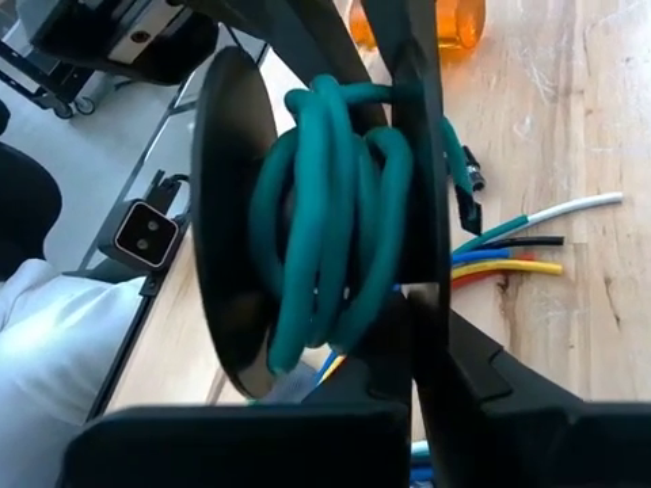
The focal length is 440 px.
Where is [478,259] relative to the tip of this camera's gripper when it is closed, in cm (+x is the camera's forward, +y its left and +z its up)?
(11.2, -5.8, 1.0)

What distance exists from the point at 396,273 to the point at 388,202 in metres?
0.014

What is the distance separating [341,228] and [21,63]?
139.92 inches

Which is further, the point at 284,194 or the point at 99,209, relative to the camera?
the point at 99,209

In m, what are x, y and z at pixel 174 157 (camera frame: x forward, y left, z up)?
(2.220, 0.732, 0.423)

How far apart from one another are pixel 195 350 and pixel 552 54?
0.310 meters

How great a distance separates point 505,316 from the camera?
0.674ft

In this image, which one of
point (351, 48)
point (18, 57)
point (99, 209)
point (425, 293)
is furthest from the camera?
point (18, 57)

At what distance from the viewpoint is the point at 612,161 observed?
8.43 inches

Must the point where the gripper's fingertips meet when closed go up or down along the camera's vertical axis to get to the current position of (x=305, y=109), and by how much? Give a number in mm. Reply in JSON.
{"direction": "up", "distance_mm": 46}

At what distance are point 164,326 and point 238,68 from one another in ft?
0.932

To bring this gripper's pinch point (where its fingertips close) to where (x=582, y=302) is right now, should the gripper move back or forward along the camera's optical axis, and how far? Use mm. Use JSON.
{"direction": "forward", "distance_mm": 81}

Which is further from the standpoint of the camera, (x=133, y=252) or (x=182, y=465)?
(x=133, y=252)

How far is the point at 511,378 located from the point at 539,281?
163 mm

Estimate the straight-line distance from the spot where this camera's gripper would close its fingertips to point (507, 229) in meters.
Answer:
0.138

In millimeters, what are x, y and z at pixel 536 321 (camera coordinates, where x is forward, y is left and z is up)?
(196, -99, -36)

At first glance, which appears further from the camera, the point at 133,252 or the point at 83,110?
the point at 83,110

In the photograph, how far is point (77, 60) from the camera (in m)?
0.155

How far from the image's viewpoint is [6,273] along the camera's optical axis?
743mm

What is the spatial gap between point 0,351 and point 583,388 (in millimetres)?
529

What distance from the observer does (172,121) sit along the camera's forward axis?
2450 mm

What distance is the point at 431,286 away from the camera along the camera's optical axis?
0.079 m

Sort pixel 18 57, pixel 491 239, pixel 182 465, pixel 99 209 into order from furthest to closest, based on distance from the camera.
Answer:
pixel 18 57
pixel 99 209
pixel 491 239
pixel 182 465

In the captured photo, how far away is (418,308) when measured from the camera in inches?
3.45

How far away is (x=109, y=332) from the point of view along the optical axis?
0.419m

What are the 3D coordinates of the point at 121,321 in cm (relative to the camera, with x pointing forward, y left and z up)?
(40.9, 18.1, -7.0)

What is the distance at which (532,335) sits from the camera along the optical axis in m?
0.195
